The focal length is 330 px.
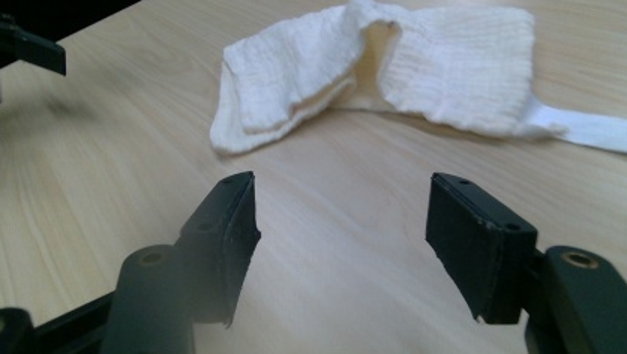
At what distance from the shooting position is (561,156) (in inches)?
7.46

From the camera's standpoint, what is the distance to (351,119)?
238mm

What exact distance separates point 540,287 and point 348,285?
0.107 m

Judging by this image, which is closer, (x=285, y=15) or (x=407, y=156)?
(x=407, y=156)

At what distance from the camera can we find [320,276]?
16.8 centimetres

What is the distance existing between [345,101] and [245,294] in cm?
15.0

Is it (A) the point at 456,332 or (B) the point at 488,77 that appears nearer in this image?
(A) the point at 456,332

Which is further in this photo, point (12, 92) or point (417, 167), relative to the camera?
point (12, 92)

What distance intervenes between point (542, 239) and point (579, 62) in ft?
0.520

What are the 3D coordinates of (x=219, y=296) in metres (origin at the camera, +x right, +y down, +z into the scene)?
(-0.021, 0.026, 0.072)

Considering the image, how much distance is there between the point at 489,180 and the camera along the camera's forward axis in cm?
18.8

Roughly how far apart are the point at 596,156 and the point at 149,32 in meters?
0.450

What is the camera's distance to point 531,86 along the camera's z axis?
229mm

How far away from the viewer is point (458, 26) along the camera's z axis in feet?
0.880

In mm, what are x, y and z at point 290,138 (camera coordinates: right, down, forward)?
(-17, -28, 236)

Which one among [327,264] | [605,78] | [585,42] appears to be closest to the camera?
[327,264]

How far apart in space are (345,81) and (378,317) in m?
0.149

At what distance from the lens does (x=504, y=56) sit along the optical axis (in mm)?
234

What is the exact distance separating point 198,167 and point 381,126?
0.436 feet

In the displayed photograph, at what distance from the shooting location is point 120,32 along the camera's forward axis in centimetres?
40.9

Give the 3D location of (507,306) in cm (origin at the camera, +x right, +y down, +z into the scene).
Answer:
(4.3, 2.9, 7.2)

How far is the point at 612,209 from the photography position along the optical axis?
0.165 meters

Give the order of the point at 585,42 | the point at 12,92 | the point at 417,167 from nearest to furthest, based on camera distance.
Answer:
the point at 417,167, the point at 585,42, the point at 12,92
